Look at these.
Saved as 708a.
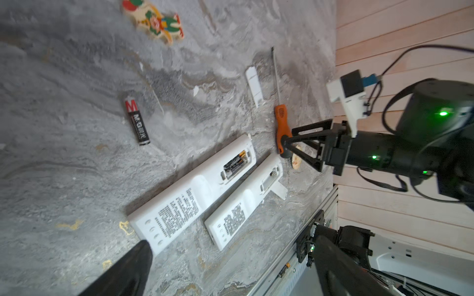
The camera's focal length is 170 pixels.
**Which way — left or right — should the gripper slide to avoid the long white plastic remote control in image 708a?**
Right

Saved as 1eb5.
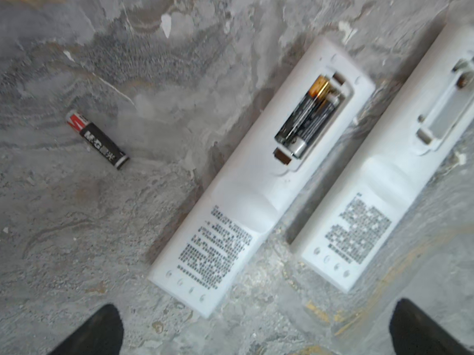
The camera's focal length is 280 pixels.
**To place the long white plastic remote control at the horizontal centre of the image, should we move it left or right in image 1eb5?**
Left

